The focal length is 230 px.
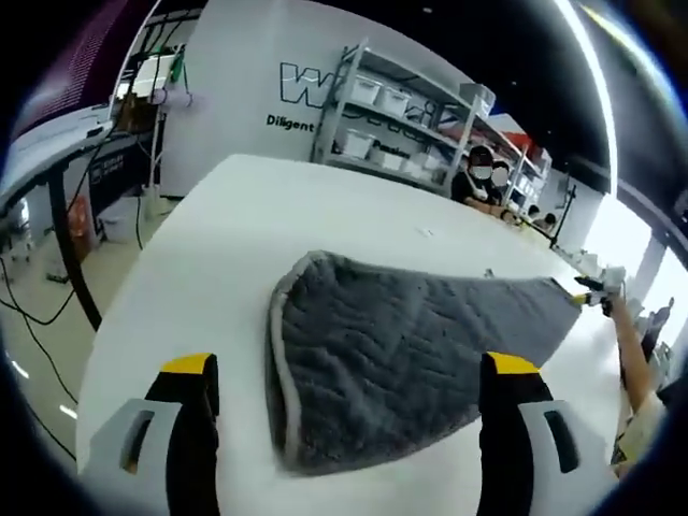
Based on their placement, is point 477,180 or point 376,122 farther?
point 376,122

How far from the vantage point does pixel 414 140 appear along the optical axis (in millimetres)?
2611

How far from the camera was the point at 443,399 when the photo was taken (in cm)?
12.8

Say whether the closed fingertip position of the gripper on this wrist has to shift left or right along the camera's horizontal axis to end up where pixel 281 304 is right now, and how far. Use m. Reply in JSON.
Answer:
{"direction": "left", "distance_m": 0.046}

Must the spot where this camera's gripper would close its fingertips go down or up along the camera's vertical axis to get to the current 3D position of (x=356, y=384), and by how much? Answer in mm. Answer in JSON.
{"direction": "down", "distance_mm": 27}

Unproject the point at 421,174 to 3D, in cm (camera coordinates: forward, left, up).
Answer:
(231.5, -82.0, 92.7)

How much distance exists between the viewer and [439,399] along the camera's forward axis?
0.417 feet

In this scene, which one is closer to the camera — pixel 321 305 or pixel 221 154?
pixel 321 305

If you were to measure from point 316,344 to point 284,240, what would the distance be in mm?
153

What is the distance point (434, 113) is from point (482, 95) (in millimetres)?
746

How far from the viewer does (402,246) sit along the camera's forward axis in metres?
0.350

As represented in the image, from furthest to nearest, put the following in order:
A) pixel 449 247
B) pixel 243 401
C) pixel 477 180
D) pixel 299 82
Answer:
1. pixel 299 82
2. pixel 477 180
3. pixel 449 247
4. pixel 243 401

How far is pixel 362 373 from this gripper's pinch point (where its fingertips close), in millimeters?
29

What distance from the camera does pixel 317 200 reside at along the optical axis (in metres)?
0.431

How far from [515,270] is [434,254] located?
282 mm

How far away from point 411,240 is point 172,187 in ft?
8.498

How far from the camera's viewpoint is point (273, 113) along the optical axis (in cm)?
193.0

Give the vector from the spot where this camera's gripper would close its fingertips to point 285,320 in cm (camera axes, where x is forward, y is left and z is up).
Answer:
(2.7, 4.1, 0.7)

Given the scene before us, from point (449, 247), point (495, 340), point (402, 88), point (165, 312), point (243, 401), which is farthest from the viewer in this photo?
point (402, 88)

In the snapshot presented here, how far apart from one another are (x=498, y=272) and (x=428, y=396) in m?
0.370

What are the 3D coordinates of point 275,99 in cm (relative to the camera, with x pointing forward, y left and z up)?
(184.7, 74.1, 163.7)

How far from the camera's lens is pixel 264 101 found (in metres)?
1.816

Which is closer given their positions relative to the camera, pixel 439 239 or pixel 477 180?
pixel 439 239

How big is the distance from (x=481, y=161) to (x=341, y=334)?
1863 mm

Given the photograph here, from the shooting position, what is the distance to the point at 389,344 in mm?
161

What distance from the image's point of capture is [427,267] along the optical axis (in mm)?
311

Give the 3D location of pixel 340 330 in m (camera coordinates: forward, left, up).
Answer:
(0.161, 0.005, -0.052)
